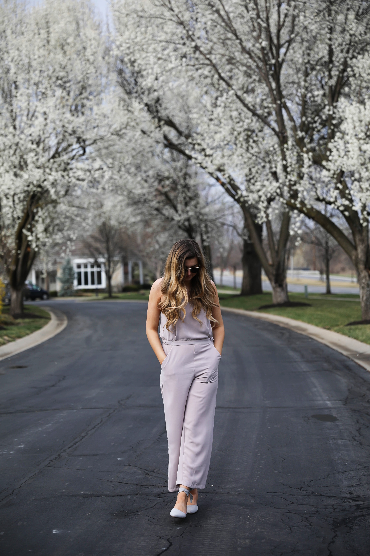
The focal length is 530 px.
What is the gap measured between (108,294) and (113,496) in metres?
39.2

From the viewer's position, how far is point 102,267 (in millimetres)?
54062

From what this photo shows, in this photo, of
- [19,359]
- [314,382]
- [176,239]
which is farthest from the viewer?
[176,239]

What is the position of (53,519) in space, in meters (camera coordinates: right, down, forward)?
(-0.92, 1.67, 3.67)

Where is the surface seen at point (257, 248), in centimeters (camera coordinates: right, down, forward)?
(321, -130, 2348)

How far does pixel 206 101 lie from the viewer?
2008 centimetres

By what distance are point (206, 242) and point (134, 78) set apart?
10108mm

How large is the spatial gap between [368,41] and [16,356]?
13448 millimetres

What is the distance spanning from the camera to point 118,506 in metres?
3.87

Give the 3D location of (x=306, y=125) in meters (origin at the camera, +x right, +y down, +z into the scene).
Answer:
(4.49, -5.63, 19.48)

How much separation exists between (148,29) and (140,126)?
207 inches

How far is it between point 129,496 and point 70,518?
54cm

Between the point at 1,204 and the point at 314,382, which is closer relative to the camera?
the point at 314,382

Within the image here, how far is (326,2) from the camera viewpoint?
14906mm

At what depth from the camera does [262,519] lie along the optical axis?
362cm

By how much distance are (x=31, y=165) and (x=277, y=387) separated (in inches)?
563

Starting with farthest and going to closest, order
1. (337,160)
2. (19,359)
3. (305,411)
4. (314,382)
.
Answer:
1. (337,160)
2. (19,359)
3. (314,382)
4. (305,411)

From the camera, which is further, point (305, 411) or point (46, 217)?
point (46, 217)

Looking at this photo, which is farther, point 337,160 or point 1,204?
point 1,204

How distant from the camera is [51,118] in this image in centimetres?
1966

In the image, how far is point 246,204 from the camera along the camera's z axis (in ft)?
74.0

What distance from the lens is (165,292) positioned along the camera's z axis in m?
3.86

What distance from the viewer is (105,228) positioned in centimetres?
4006
